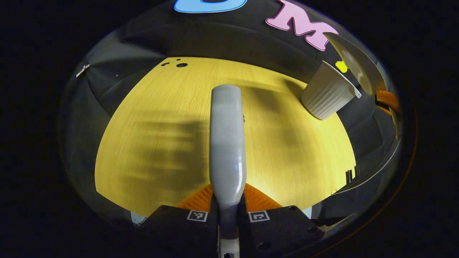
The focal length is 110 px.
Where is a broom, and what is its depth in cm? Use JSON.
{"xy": [226, 139], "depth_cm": 11.5}
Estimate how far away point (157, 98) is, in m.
0.304
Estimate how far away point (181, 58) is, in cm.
49.8
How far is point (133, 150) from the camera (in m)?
0.203
